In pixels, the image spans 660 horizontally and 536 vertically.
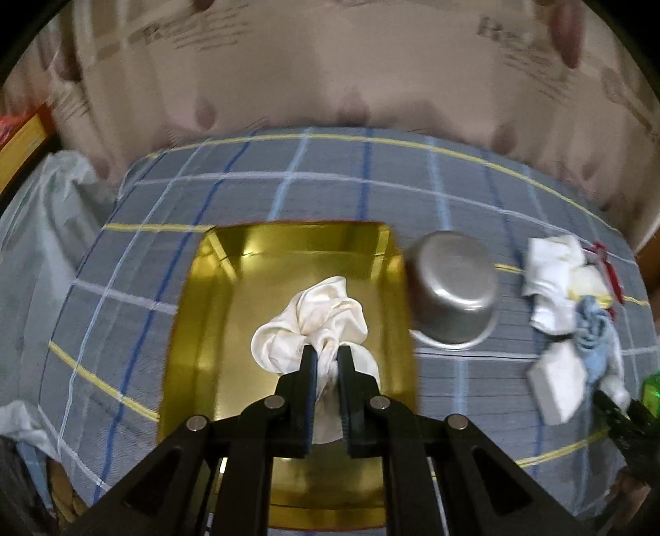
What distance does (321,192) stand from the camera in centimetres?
30.5

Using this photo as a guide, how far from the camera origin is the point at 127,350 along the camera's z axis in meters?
0.203

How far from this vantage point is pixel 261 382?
193mm

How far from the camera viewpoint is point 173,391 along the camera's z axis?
5.98 inches

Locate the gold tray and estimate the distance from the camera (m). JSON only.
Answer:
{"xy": [194, 313], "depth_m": 0.195}

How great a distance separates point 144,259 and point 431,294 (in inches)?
12.91

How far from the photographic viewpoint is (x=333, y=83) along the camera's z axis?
0.305 metres

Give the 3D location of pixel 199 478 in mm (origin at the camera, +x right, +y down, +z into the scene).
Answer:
(-32, 50, 45)

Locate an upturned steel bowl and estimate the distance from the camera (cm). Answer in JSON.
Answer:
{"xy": [454, 289], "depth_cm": 19.1}

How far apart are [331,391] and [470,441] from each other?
6.7 cm

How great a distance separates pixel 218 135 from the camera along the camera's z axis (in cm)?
40.9

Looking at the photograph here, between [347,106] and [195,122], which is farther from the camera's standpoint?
[195,122]

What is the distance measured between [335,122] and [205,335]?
0.380 metres

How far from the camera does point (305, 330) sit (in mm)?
135

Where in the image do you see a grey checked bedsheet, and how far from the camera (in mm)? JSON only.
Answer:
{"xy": [289, 186], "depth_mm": 312}

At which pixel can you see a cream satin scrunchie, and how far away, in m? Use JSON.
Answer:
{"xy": [314, 326], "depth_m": 0.135}

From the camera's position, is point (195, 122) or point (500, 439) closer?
point (500, 439)

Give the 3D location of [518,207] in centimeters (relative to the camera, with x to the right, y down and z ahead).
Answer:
(30.5, -12.2, 30.1)

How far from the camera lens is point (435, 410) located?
0.177 m

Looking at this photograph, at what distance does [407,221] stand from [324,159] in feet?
0.521

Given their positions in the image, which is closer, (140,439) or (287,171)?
(140,439)
